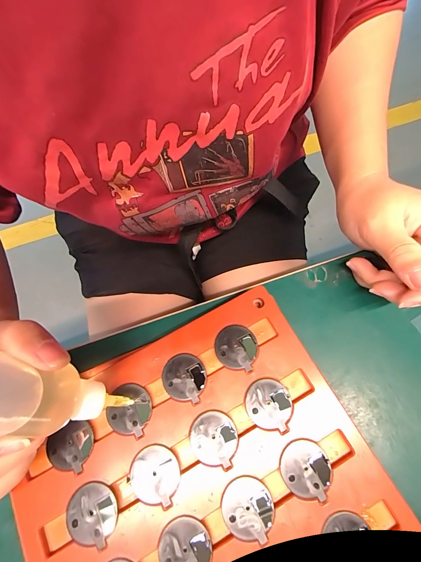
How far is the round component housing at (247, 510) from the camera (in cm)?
15.0
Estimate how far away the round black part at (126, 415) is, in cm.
16.9
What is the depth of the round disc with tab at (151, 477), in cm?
15.7
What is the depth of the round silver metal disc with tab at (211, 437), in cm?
16.2
